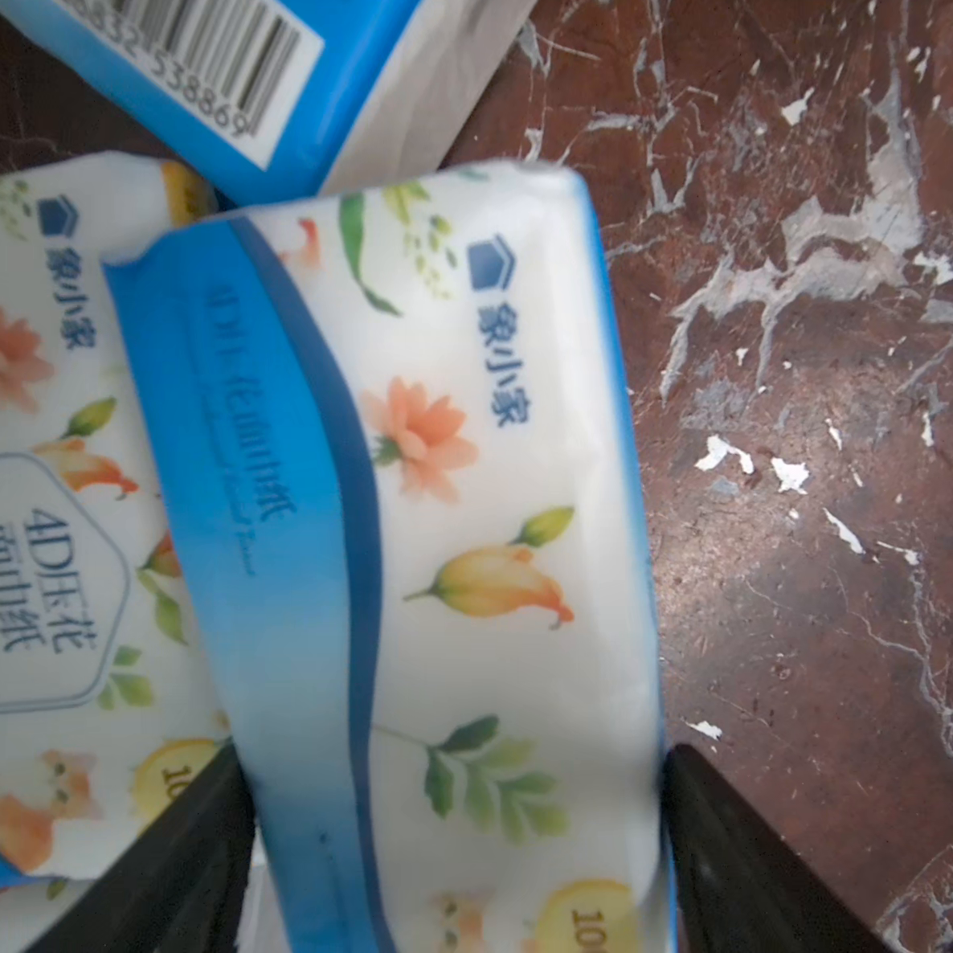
### How much should the hand move in the plane perpendicular to the gripper's axis to point right at the floral tissue pack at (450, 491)?
A) 0.2 cm left, 5.2 cm down B) 0.2 cm left, 5.2 cm up
B

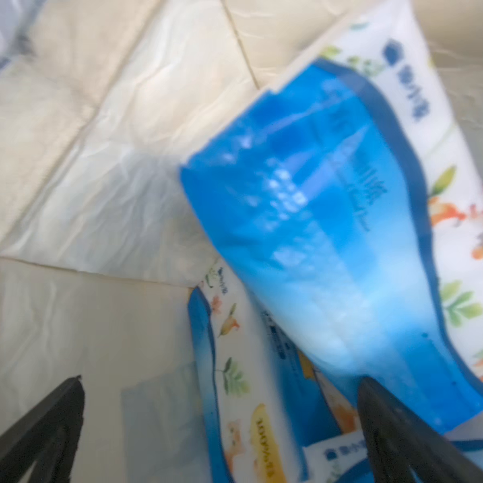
### How much should the hand move in the plane perpendicular to the gripper's axis to point right at the tissues at (318, 234)?
A) 2.4 cm left, 5.8 cm down B) 2.4 cm right, 5.8 cm down C) 2.4 cm left, 5.8 cm up D) 2.4 cm right, 5.8 cm up
D

